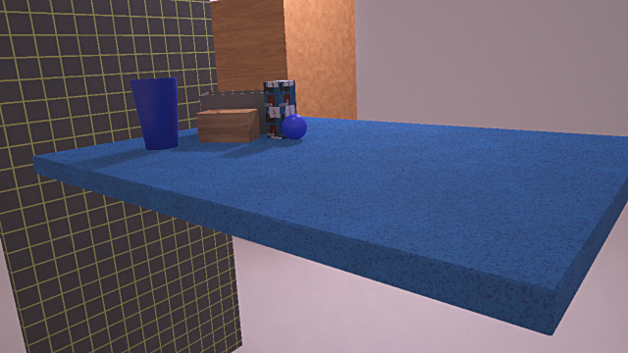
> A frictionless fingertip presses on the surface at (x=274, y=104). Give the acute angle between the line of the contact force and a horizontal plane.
0 degrees
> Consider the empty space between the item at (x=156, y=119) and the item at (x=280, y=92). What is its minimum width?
13.9 cm
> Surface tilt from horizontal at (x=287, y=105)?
90 degrees
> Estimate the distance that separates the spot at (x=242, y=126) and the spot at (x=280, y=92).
8.3 cm
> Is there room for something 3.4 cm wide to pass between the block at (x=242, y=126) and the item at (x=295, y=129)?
yes
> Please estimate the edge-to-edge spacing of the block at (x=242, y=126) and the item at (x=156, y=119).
3.1 cm
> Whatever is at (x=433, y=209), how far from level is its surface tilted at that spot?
0 degrees
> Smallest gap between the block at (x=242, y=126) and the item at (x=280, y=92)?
1.6 cm
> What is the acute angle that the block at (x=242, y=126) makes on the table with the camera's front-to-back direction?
76 degrees
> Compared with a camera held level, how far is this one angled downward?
14 degrees
